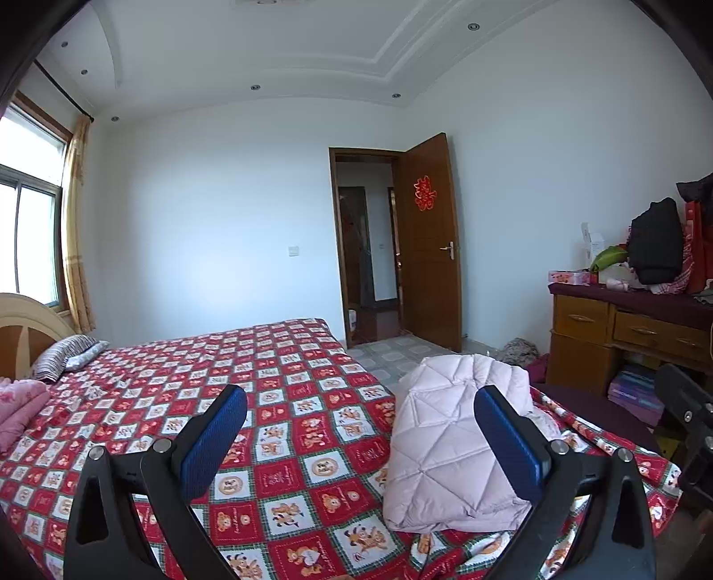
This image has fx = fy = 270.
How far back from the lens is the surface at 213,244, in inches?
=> Roughly 83.7 in
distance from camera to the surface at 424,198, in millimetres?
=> Roughly 2525 mm
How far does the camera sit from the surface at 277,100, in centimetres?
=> Roughly 212.4 cm
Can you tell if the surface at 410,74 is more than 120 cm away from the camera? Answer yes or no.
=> Yes
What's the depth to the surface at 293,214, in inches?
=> Roughly 93.2 in
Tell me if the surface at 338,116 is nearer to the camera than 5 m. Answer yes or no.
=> Yes
